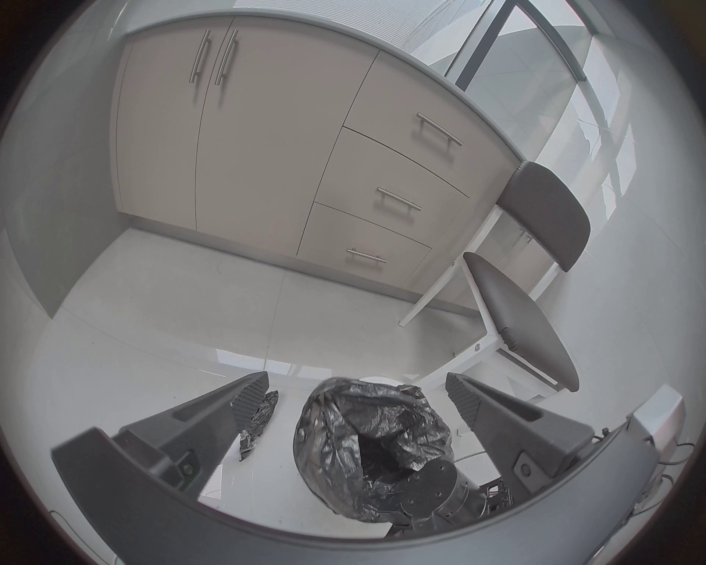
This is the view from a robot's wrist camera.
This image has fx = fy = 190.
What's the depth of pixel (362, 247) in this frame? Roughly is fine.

approx. 66cm

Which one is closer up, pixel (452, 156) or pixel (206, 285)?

pixel (452, 156)

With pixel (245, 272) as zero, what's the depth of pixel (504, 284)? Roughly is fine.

approx. -24cm

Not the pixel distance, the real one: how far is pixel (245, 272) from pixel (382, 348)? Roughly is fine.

approx. 59cm

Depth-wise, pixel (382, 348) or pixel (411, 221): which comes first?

pixel (411, 221)

